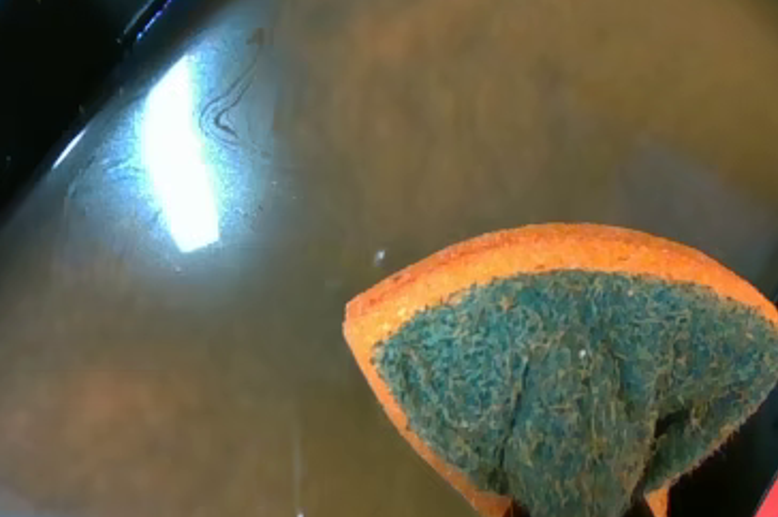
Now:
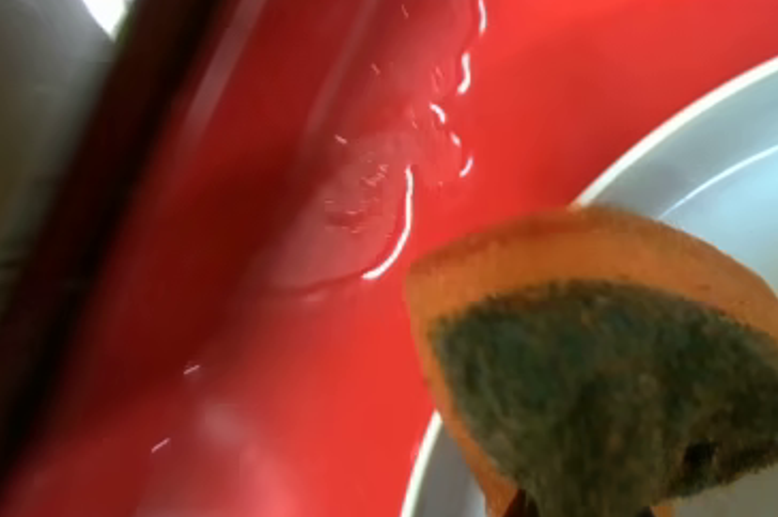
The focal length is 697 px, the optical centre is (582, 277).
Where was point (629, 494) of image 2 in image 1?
on the gripper
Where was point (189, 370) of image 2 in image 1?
out of view
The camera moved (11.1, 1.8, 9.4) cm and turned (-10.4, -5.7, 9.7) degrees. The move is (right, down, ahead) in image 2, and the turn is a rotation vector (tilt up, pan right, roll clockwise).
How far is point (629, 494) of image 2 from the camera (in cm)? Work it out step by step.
Same point in image 1: it moves with the camera, so can't triangulate
Estimated depth ≈ 8.3 cm
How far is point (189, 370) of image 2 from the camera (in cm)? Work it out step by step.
Same point in image 1: out of view, so can't triangulate
Estimated depth ≈ 10.8 cm
